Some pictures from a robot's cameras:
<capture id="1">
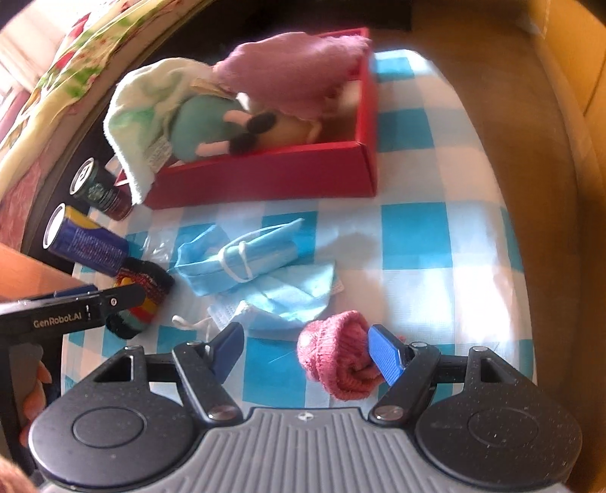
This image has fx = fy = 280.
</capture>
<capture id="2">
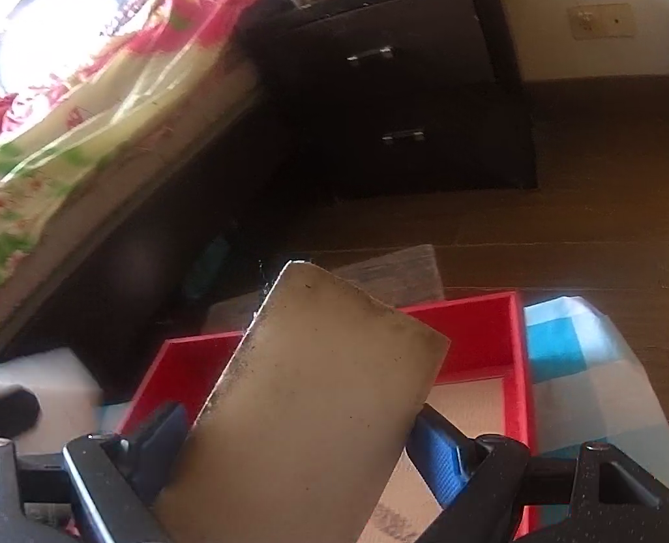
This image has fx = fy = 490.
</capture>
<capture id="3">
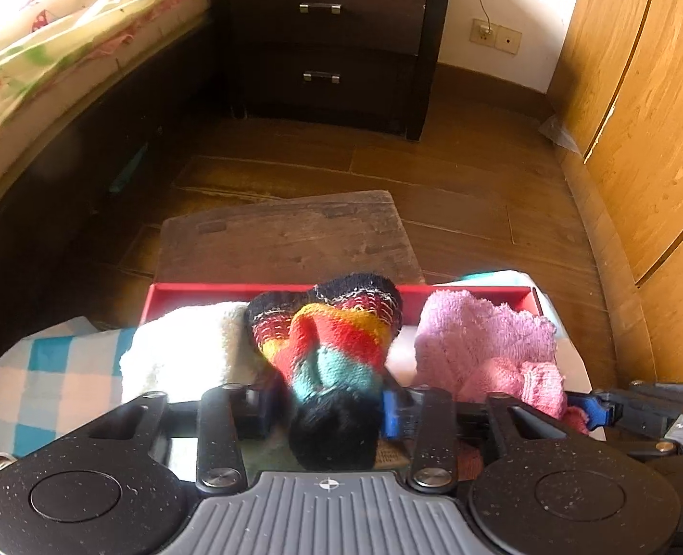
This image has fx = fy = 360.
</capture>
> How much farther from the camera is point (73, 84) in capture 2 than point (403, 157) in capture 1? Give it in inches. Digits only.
36.8
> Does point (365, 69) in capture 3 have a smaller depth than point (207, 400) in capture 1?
nope
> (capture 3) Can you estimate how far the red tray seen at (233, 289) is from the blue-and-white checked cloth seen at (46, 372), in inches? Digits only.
8.6
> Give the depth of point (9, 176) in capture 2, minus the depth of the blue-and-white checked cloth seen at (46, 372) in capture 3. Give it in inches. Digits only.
14.3
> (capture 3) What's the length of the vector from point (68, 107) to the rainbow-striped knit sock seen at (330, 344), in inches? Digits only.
21.9
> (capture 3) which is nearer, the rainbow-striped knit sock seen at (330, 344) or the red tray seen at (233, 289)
rainbow-striped knit sock
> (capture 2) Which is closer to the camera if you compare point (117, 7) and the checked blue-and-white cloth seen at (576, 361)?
checked blue-and-white cloth seen at (576, 361)
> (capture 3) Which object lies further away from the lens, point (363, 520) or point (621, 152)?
point (621, 152)
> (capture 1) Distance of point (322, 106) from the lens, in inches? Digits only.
8.7
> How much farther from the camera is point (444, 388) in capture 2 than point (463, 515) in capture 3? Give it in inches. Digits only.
11.2
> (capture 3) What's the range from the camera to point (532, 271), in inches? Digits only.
26.7
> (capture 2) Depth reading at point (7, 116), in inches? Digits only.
50.3
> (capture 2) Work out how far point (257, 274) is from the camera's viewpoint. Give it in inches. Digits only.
42.3
